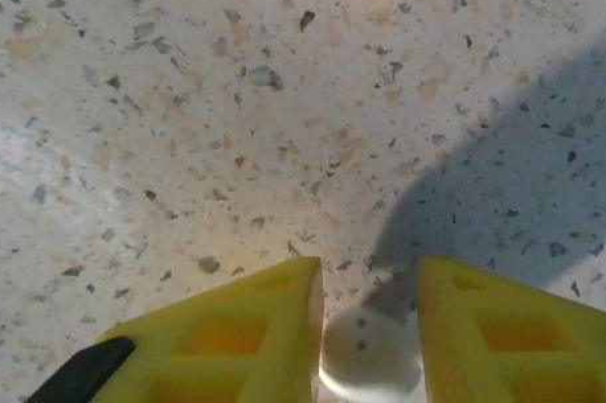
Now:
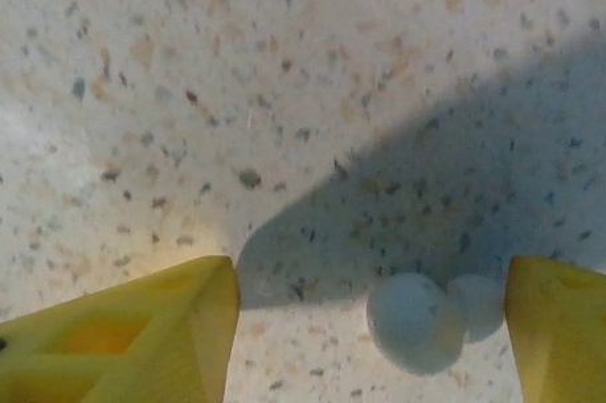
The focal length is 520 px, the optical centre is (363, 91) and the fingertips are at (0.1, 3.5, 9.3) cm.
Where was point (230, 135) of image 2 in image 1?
[189, 227]
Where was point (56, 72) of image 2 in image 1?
[17, 179]
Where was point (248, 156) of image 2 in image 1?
[206, 244]
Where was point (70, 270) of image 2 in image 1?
[36, 361]
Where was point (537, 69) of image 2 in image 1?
[474, 149]
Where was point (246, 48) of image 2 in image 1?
[201, 147]
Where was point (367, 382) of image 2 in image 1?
out of view
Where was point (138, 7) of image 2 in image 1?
[95, 116]
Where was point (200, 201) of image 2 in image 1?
[162, 288]
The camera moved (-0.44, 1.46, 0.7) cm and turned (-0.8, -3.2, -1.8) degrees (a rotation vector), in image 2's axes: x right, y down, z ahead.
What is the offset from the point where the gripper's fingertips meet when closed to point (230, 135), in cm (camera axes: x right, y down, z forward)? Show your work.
Match in image 1: (189, 227)
Lens distortion: small
Without the rotation = (189, 227) rotated by (0.8, 3.2, 1.8) degrees = (217, 212)
Disparity in y = 212 - 135 = 77 px
Pixels from centre = 212 - 91 = 121 px
Depth = (focal length × move down - pixels from centre × move ahead) / disparity = (520 × 1.46 - 121 × 0.7) / 77 = (759.2 - 84.7) / 77 = 674.5 / 77 = 8.8 cm
Right of the camera = (x - centre x) × depth / focal length = (230 - 363) × 8.8 / 520 = -2.3 cm
Down from the camera = (y - centre y) × depth / focal length = (135 - 91) × 8.8 / 520 = 0.7 cm
Offset = (right, down, depth) - fingertips = (-2.3, 0.7, 8.8) - (0.1, 3.5, 9.3) = (-2.4, -2.8, -0.5) cm
Between the fingers? no
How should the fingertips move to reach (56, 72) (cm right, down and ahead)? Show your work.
Match in image 1: (17, 179)
Lens distortion: small
Without the rotation = (17, 179) rotated by (0.8, 3.2, 1.8) degrees = (56, 159)
Disparity in y = 159 - 72 = 87 px
Pixels from centre = 159 - 91 = 68 px
Depth = (focal length × move down - pixels from centre × move ahead) / disparity = (520 × 1.46 - 68 × 0.7) / 87 = (759.2 - 47.6) / 87 = 711.6 / 87 = 8.2 cm
Right of the camera = (x - centre x) × depth / focal length = (56 - 363) × 8.2 / 520 = -4.8 cm
Down from the camera = (y - centre y) × depth / focal length = (72 - 91) × 8.2 / 520 = -0.3 cm
Offset = (right, down, depth) - fingertips = (-4.8, -0.3, 8.2) - (0.1, 3.5, 9.3) = (-4.9, -3.8, -1.1) cm
Between the fingers? no
